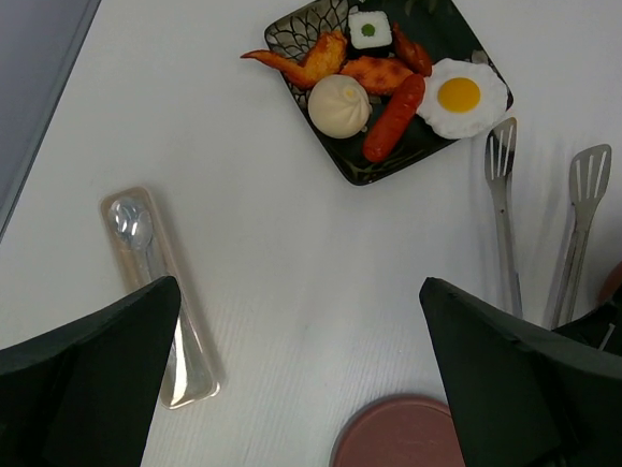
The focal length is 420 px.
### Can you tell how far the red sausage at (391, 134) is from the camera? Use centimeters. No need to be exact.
39 cm

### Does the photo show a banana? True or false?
false

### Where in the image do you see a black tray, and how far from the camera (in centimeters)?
(309, 24), 43 cm

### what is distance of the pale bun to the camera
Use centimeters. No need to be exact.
38 cm

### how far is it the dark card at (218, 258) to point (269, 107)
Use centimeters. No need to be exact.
I'd need a view that shows the dark card, and this one doesn't.

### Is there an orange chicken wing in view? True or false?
true

